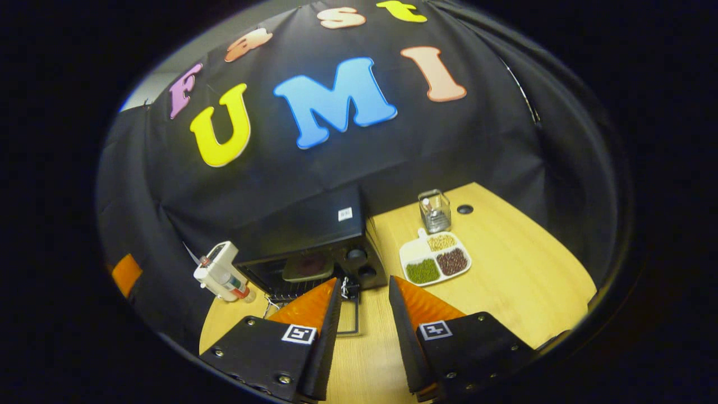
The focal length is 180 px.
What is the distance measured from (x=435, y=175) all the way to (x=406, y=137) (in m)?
0.186

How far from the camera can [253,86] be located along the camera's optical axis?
0.387m

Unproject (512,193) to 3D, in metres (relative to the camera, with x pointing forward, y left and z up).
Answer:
(0.590, -0.687, 0.063)

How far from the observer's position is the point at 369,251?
32.3 centimetres

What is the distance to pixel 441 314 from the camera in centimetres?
7.9

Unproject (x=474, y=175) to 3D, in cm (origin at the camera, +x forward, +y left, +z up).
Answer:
(60.6, -45.8, 13.5)

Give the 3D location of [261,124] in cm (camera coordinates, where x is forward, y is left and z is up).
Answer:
(45.6, 31.3, 29.4)

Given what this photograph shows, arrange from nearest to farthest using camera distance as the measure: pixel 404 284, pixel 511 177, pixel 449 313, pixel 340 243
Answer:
pixel 449 313 < pixel 404 284 < pixel 340 243 < pixel 511 177

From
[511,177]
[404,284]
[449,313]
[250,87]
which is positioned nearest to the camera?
[449,313]

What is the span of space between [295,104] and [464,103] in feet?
1.892

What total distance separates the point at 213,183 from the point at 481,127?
3.400 feet

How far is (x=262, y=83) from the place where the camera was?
1.276ft

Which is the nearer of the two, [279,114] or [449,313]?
[449,313]

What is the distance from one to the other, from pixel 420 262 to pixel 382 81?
605 millimetres

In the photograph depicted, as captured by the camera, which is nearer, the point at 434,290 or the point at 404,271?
the point at 434,290

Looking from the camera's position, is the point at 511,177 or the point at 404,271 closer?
the point at 404,271

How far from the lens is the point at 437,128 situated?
510mm

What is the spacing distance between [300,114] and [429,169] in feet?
1.543

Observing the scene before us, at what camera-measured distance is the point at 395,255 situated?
0.479m

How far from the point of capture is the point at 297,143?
0.501 metres

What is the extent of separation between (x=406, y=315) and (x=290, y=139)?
56.4 cm

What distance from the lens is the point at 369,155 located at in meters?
0.544

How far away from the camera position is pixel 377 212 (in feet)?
2.184
